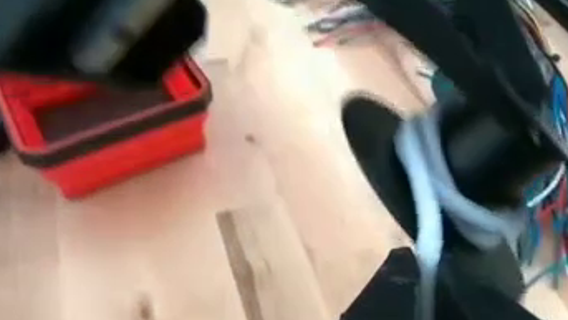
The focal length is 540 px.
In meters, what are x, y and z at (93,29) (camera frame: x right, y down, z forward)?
(-0.048, -0.034, 0.151)

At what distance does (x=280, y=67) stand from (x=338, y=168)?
0.120 m

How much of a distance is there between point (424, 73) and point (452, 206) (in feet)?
1.139

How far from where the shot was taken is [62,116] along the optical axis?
1.334 ft

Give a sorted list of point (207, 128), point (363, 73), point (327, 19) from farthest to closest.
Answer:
point (327, 19), point (363, 73), point (207, 128)

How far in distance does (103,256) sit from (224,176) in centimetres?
8.8

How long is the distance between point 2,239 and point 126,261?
76 millimetres

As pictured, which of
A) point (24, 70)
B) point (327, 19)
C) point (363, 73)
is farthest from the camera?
point (327, 19)

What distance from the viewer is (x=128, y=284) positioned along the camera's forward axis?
31.8 centimetres

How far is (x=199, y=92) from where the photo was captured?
0.346m

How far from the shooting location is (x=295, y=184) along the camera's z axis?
362 millimetres

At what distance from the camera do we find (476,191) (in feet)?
0.363

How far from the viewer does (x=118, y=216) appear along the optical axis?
352mm

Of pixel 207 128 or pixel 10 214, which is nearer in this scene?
pixel 10 214

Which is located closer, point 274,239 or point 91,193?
point 274,239

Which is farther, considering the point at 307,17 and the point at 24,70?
the point at 307,17

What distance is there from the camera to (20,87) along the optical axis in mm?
395

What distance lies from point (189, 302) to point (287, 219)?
0.252 ft

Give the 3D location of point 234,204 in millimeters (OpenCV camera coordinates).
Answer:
(-30, 29, 353)

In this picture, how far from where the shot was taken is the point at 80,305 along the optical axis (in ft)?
1.021

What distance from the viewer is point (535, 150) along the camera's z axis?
0.339 feet

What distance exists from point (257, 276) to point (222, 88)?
6.75 inches

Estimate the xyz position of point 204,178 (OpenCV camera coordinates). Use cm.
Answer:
(-5.1, 1.3, 37.0)
